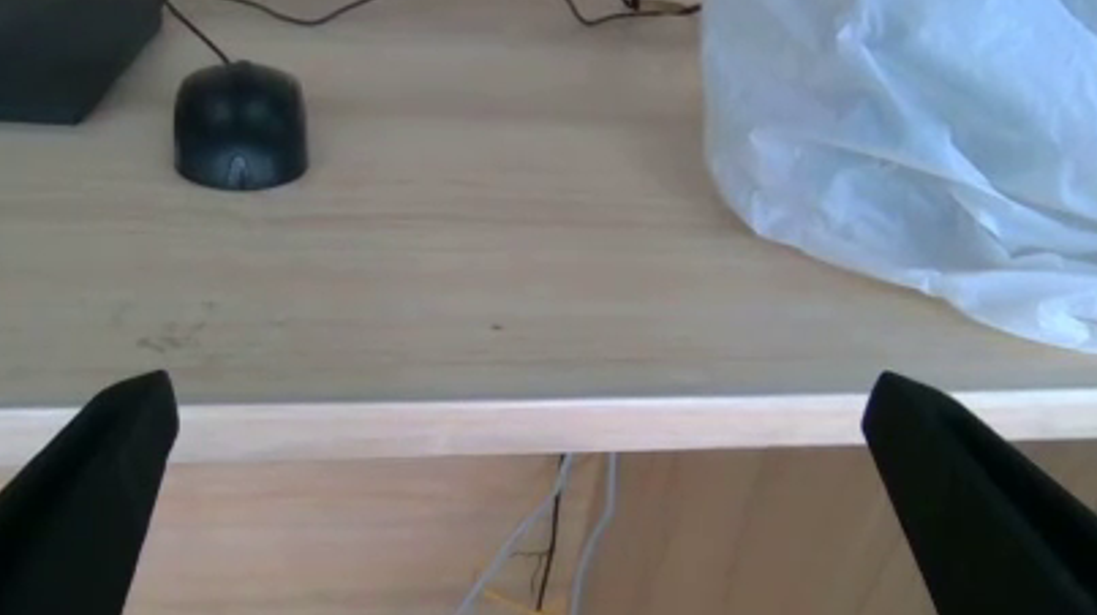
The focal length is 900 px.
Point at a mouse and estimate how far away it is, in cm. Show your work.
Position in the image: (240, 102)
Edges: (175, 125), (306, 125)
Size in the image = 306 - 175 = 131 px
True size ~ 4.8 cm
Distance = focal length * true size / size in the image = 900 * 4.8 / 131 = 33.0 cm
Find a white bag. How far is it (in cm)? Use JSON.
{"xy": [1022, 104], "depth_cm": 25.9}
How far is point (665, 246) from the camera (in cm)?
31.4
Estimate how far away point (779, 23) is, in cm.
30.3
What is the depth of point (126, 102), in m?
0.39
